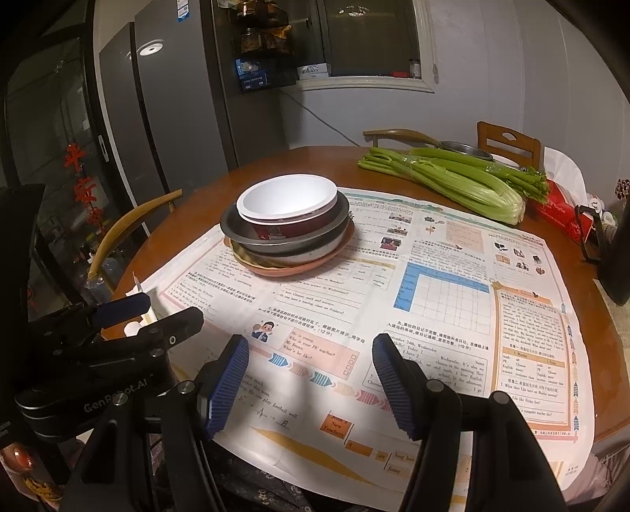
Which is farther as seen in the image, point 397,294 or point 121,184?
point 121,184

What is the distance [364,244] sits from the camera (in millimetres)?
309

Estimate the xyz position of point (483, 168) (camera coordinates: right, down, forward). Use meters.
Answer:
(0.366, -0.228, 0.383)

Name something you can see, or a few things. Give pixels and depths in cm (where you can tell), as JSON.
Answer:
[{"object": "grey metal bowl", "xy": [284, 240], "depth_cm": 22.6}, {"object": "metal dish", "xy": [467, 150]}, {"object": "salmon-coloured plate", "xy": [284, 270], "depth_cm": 24.9}]

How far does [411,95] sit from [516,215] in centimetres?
118.1

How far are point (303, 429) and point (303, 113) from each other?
1572mm

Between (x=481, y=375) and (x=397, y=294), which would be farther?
(x=397, y=294)

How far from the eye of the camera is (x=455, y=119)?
3.288ft

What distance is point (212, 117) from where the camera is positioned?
2.526 ft

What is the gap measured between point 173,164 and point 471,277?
1.29 m

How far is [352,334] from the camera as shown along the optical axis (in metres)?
0.21

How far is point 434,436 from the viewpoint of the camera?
5.2 cm

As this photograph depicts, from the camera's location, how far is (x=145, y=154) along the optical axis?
3.222ft

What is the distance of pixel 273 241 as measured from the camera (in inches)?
8.93

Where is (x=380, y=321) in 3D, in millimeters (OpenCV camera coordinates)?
(63, 43, 216)

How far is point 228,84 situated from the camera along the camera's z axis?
755 mm

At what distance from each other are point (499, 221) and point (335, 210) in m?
0.32

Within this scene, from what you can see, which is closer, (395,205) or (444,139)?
(395,205)
